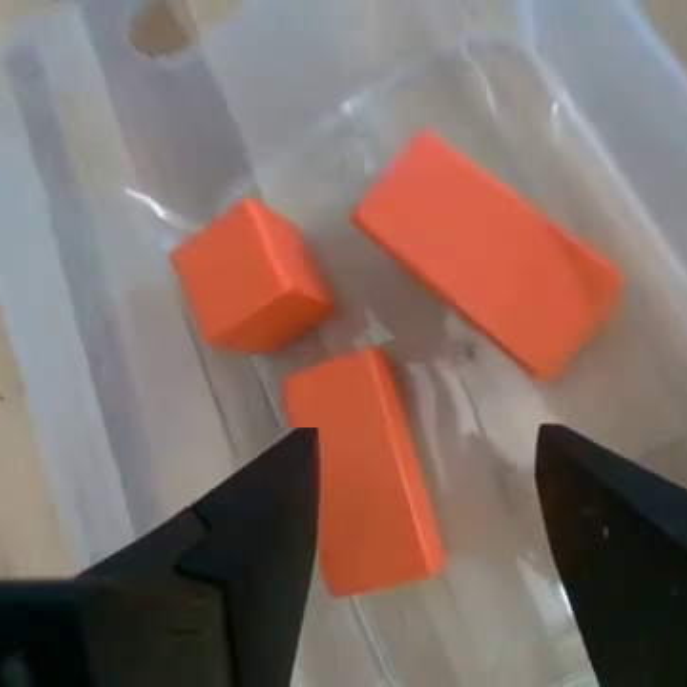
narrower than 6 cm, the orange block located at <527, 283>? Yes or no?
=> Yes.
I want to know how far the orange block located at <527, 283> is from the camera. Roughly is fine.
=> Around 14 cm.
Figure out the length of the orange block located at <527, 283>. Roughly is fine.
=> Around 6 cm.
